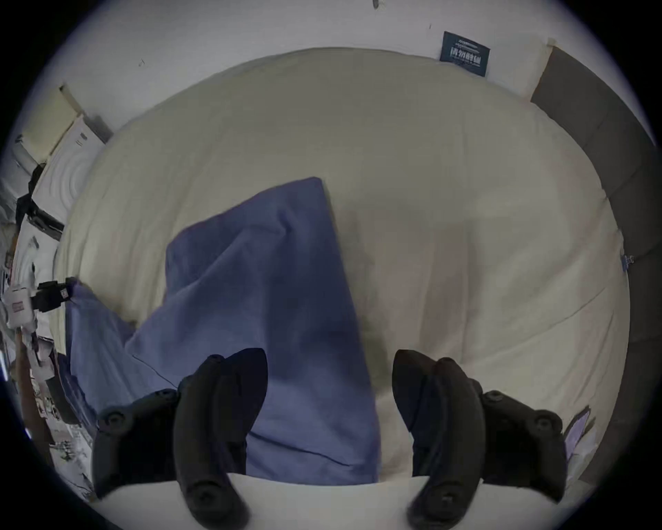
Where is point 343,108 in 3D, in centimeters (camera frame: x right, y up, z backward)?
(1.6, 19.6, -19.4)

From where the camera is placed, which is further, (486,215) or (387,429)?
(486,215)

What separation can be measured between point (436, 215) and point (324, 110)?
187 millimetres

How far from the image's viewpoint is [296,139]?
0.178 m

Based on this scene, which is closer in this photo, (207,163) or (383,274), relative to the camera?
(383,274)

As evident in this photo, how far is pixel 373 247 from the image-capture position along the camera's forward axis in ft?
0.442

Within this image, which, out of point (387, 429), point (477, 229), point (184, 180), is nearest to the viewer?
point (387, 429)

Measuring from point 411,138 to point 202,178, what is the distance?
0.233m

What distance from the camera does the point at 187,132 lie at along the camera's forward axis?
0.228 meters

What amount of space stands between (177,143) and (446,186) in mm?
393

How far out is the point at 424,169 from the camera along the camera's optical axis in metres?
0.152

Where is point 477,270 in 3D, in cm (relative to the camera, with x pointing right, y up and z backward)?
(11.0, -0.3, -12.1)

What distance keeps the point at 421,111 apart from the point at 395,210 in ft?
0.581

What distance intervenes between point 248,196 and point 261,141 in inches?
3.13

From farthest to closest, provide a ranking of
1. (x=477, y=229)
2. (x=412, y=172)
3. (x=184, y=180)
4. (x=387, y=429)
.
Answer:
(x=184, y=180), (x=412, y=172), (x=477, y=229), (x=387, y=429)

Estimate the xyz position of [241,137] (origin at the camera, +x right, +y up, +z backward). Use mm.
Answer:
(-111, 158, -193)

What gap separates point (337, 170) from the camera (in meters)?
0.159

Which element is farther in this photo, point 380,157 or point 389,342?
point 380,157

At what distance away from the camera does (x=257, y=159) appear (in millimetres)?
174

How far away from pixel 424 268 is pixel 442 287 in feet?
0.060

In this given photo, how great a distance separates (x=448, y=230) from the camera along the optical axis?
0.435 feet

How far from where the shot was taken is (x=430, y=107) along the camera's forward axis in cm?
19.0

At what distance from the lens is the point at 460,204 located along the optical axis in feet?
0.453
